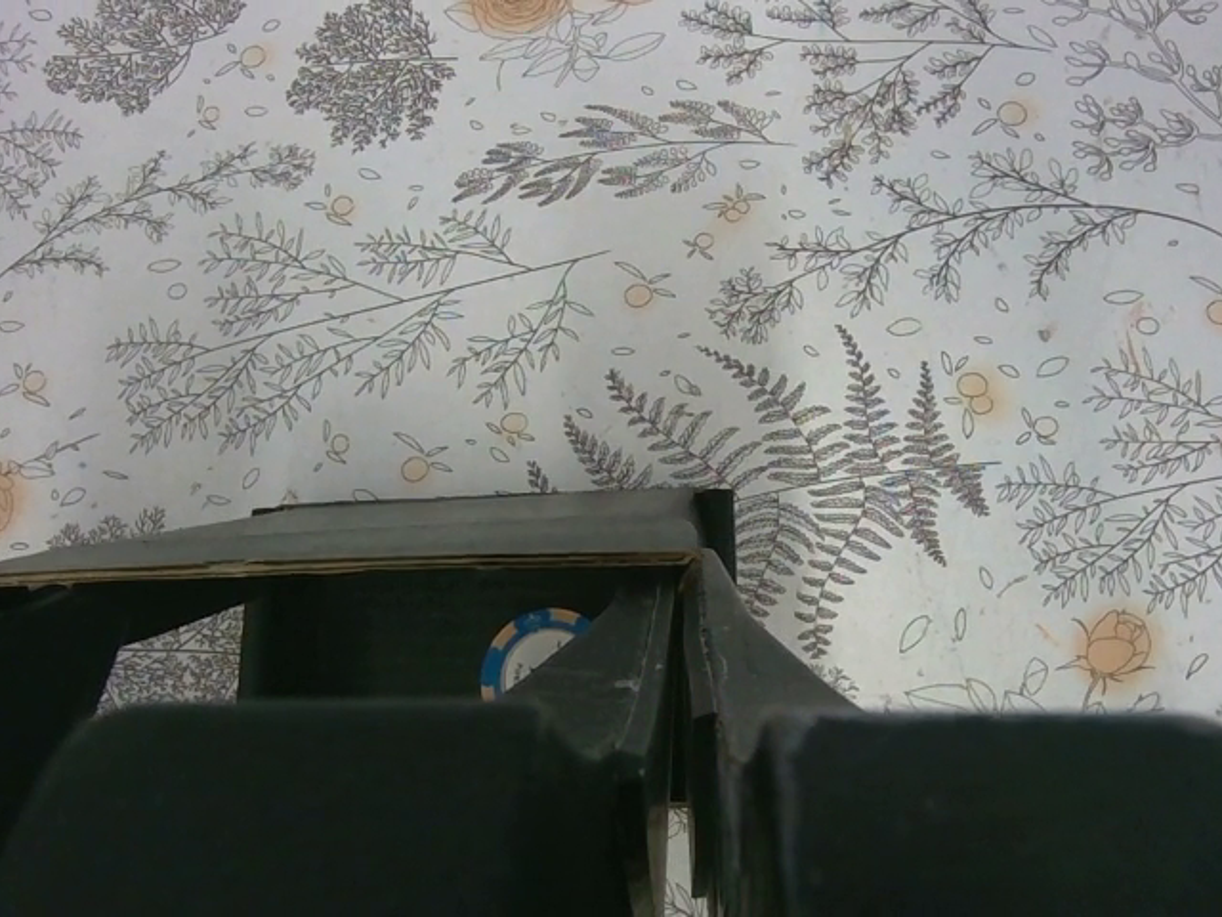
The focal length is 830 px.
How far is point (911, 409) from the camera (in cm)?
24.7
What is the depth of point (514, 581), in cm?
24.2
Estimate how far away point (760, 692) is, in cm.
8.3
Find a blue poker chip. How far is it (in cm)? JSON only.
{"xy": [543, 629], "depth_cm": 23.7}
